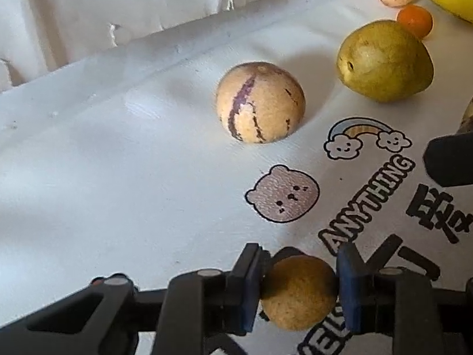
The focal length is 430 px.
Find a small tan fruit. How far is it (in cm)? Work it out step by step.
Position in the image: (298, 299)
Opposite edges: (289, 331), (308, 254)
Span in the image = √((308 − 289)² + (331 − 254)²) = 79 px
Real span ≈ 2.6 cm
Depth = focal length × real span / span in the image = 430 × 2.6 / 79 = 14.2 cm
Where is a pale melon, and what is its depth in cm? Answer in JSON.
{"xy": [259, 104], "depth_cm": 22.3}
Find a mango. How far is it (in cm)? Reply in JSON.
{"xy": [385, 62], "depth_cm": 26.0}
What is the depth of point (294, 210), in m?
0.214
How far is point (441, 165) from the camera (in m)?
0.149
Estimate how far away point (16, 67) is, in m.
0.176
